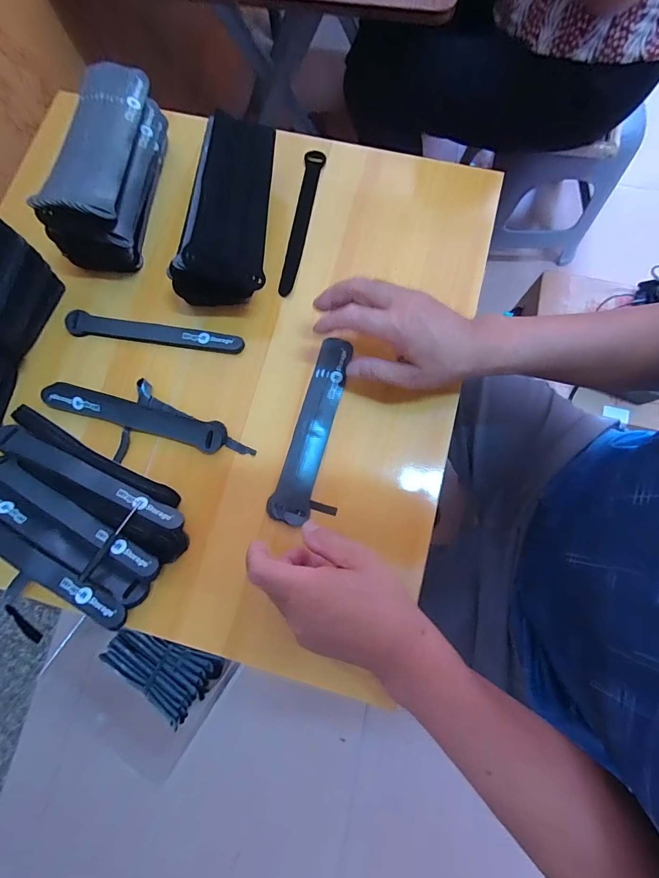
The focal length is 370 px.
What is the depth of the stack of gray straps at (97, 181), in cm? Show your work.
Edge pixels: (121, 65), (78, 266)
Actual size ≈ 22.7 cm
Apparent size = √((121 - 78)² + (266 - 65)²) = 206 px
Depth = focal length × actual size / apparent size = 370 × 22.7 / 206 = 40.8 cm
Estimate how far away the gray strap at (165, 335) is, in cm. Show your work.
Edge pixels: (64, 321), (243, 350)
Actual size ≈ 20.2 cm
Apparent size = √((243 - 64)² + (350 - 321)²) = 181 px
Depth = focal length × actual size / apparent size = 370 × 20.2 / 181 = 41.3 cm
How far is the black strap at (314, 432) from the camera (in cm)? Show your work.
Edge pixels: (351, 344), (288, 525)
Actual size ≈ 20.1 cm
Apparent size = √((351 - 288)² + (525 - 344)²) = 192 px
Depth = focal length × actual size / apparent size = 370 × 20.1 / 192 = 38.7 cm
